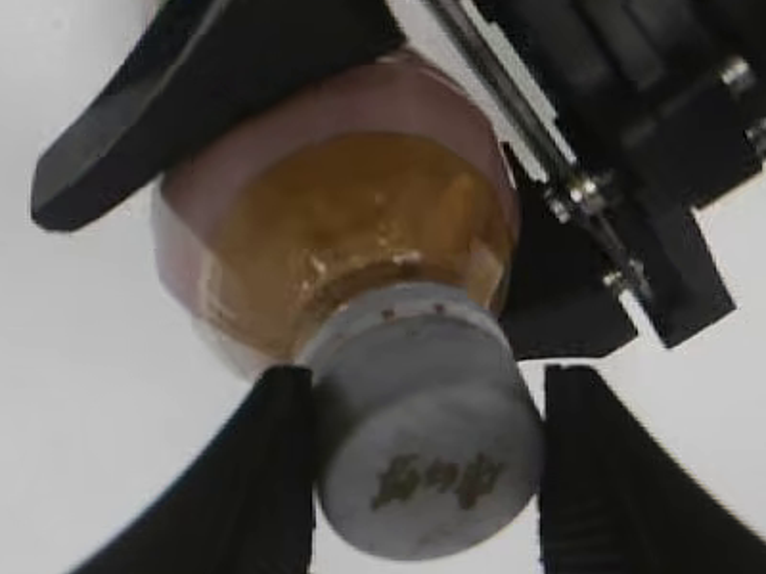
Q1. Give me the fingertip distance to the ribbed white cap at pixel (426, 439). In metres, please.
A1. 0.018 m

